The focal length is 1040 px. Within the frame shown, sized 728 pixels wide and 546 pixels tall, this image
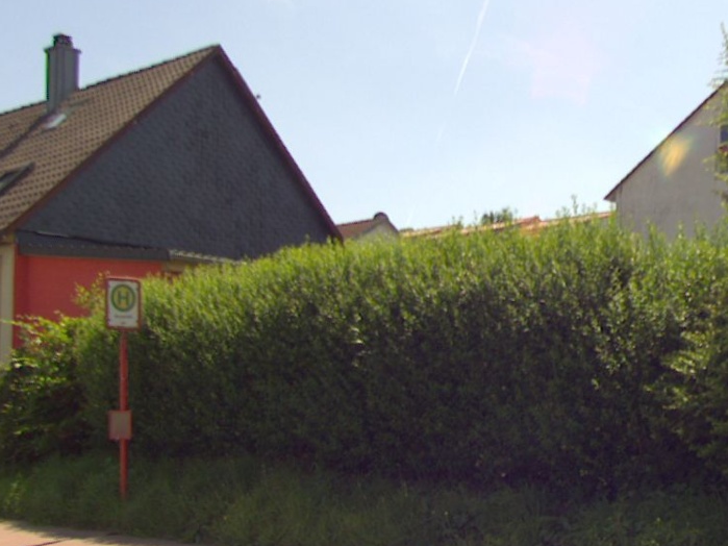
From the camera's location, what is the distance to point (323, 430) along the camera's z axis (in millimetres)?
11169

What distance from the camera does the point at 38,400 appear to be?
16008 mm

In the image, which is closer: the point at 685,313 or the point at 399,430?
the point at 685,313

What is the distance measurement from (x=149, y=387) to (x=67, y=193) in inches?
355

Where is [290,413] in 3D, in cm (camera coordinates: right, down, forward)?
(-80, 151, 1152)

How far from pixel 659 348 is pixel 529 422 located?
149 centimetres

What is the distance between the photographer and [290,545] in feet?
33.2

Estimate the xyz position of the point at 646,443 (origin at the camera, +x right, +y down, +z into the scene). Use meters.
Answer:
(2.35, 1.37, 8.38)

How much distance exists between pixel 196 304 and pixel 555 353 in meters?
5.74

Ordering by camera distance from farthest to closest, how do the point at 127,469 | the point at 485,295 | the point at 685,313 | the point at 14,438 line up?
the point at 14,438 → the point at 127,469 → the point at 485,295 → the point at 685,313

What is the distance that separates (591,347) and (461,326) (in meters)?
1.39

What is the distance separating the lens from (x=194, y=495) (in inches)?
463

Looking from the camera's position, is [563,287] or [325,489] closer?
[563,287]

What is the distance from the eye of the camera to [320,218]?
86.9 ft

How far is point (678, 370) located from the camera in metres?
8.15

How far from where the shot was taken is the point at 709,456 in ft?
25.0

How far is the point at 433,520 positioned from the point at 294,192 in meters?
17.5

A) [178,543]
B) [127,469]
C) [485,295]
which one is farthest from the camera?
[127,469]

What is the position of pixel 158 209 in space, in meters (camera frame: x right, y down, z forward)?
(-4.34, -1.25, 23.19)

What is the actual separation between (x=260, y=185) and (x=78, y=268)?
647 centimetres

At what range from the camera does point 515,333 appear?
9353 mm

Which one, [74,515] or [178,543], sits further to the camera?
[74,515]

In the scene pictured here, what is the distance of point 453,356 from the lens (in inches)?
386
